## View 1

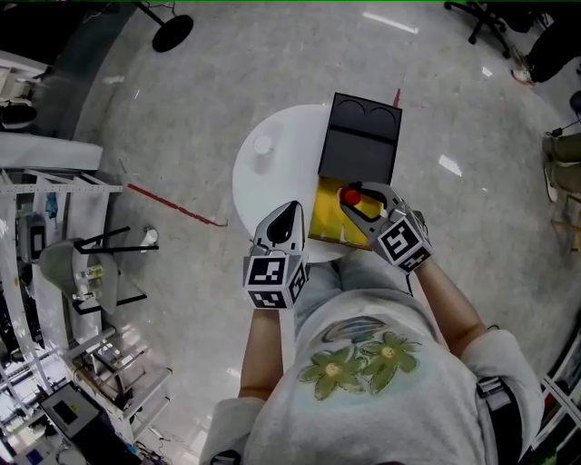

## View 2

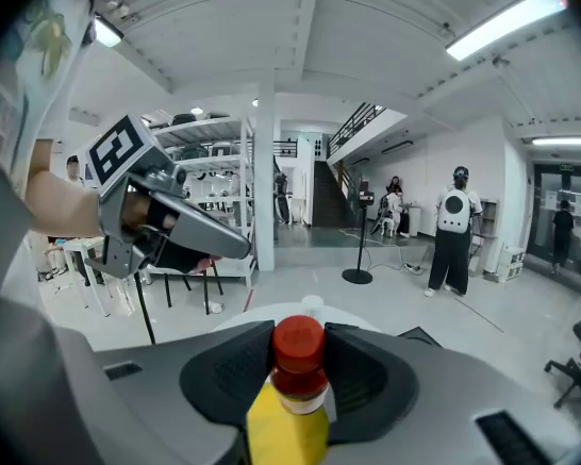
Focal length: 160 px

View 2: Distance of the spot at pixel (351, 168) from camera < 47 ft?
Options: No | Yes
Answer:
Yes
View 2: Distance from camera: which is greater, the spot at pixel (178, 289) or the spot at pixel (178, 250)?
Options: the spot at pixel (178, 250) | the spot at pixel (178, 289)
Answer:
the spot at pixel (178, 289)
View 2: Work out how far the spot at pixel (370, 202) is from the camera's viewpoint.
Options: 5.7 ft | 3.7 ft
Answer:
5.7 ft
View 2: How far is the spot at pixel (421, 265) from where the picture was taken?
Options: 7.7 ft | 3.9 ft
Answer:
7.7 ft
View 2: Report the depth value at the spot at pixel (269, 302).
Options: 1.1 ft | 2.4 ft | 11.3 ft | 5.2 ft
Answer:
5.2 ft
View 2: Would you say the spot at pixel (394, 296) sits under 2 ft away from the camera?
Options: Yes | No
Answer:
No
